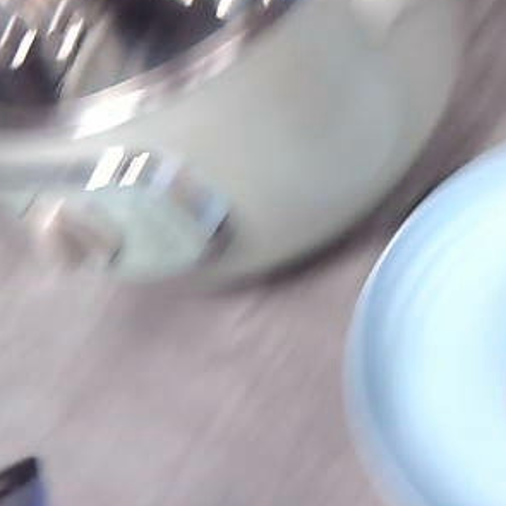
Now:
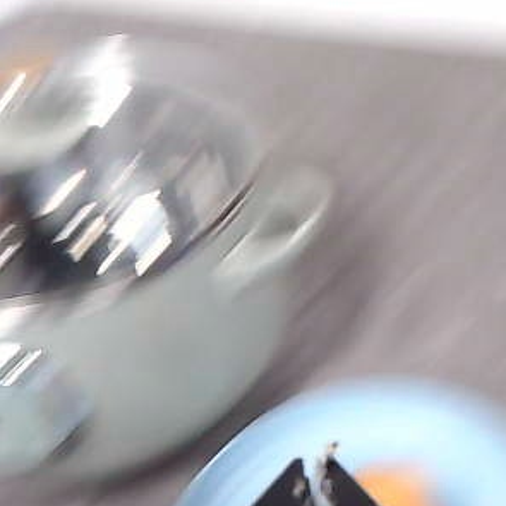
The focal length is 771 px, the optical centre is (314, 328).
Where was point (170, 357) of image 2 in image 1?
[317, 129]
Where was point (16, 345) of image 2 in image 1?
[123, 143]
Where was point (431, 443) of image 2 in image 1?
out of view
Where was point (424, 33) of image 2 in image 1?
out of view
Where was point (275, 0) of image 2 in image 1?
out of view
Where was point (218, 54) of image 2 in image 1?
out of view
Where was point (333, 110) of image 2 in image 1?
out of view
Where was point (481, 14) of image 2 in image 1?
out of view
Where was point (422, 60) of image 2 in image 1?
out of view
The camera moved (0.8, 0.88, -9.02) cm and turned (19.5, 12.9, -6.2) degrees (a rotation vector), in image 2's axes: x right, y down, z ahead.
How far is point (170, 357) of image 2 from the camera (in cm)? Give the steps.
Match in image 1: (317, 129)
Lens distortion: small
With the camera's turn undone = (317, 129) rotated by (-19.5, -12.9, 6.2) degrees = (149, 387)
Shift in y = 387 - 357 = 30 px
Pixels from centre = 387 - 328 = 59 px
Depth = (focal length × move down - pixels from centre × move ahead) / shift = (771 × 0.88 - 59 × (-9.02)) / 30 = (678.48 - (-532.18)) / 30 = 1210.66 / 30 = 40.4 cm
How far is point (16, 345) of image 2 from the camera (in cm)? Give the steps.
Match in image 1: (123, 143)
Lens distortion: small
With the camera's turn undone = (123, 143) rotated by (-19.5, -12.9, 6.2) degrees = (-60, 375)
Shift in x = -60 - 16 = -76 px
Pixels from centre = -60 - 314 = -374 px
Depth = (focal length × move right - pixels from centre × move ahead) / shift = (771 × 0.8 - (-374) × (-9.02)) / (-76) = (616.8 - 3373.48) / (-76) = -2756.68 / (-76) = 36.3 cm
